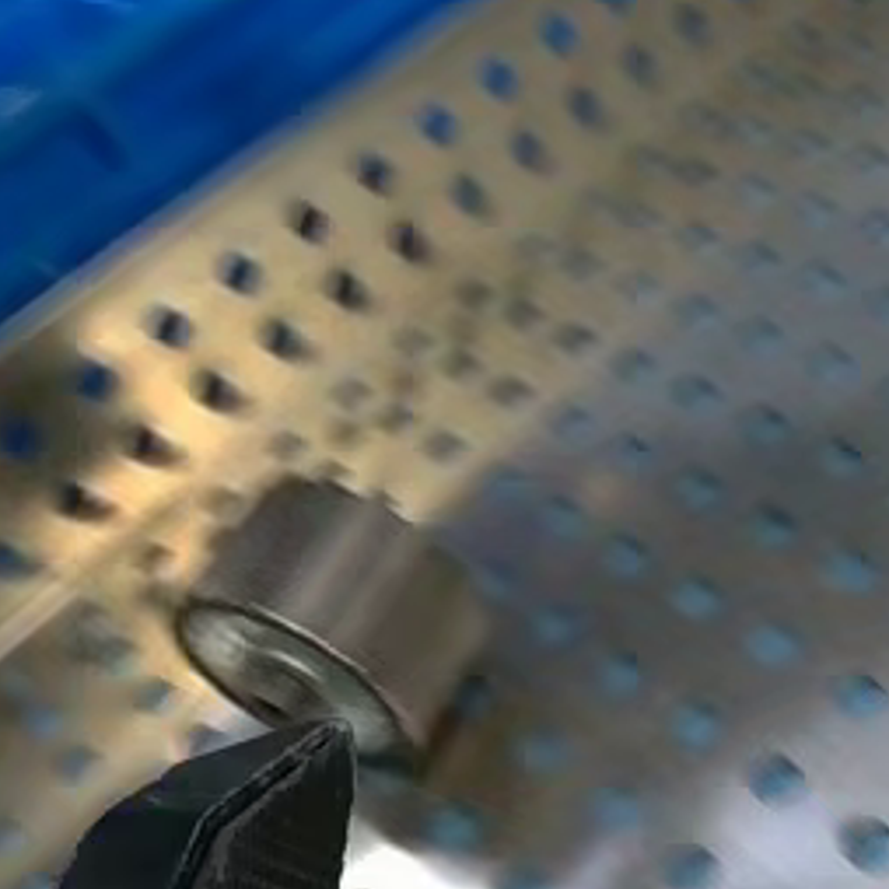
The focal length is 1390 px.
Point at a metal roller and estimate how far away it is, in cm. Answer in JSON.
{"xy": [330, 610], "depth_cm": 17.2}
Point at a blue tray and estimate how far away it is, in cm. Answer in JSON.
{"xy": [57, 5], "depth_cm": 33.8}
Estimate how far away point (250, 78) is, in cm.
23.8
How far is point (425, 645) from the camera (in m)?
0.178
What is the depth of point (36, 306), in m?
0.212
